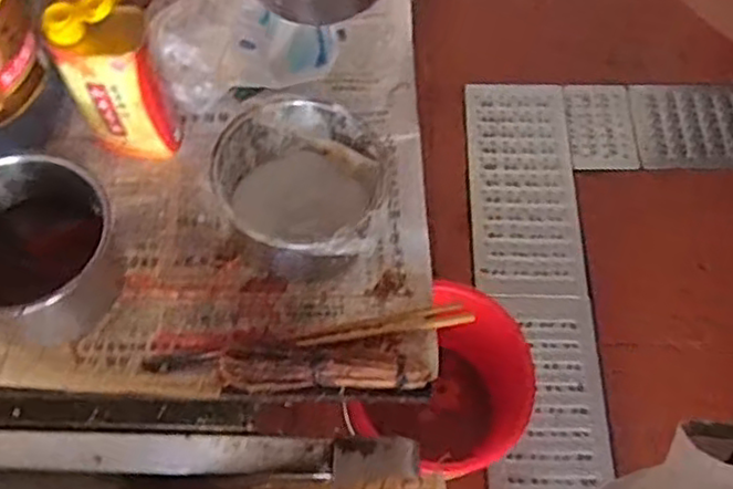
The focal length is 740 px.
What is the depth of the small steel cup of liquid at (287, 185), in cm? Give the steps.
Opposite edges: (209, 175), (387, 175)
Real size ≈ 16.5 cm
Size in the image = 387 − 209 = 178 px
Distance = focal length × real size / size in the image = 740 × 16.5 / 178 = 68.6 cm
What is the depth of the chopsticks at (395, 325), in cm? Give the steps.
Opposite edges: (294, 339), (472, 313)
Real size ≈ 16.3 cm
Size in the image = √((472 − 294)² + (339 − 313)²) = 180 px
Distance = focal length × real size / size in the image = 740 × 16.3 / 180 = 67.0 cm
